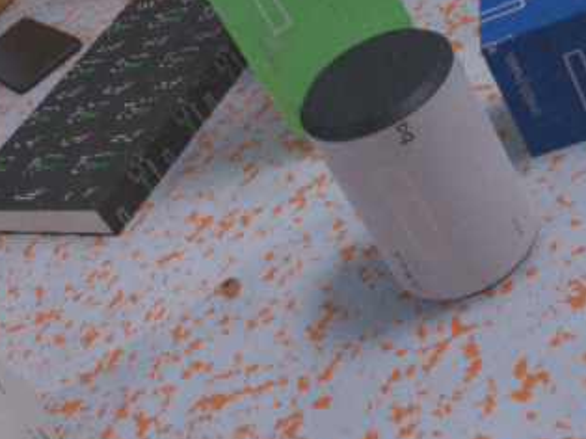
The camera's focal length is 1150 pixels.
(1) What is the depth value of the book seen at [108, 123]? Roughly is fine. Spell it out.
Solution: eighty centimetres
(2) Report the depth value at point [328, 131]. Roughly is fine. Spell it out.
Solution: forty-eight centimetres
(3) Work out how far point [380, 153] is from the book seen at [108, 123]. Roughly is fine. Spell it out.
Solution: thirty-seven centimetres
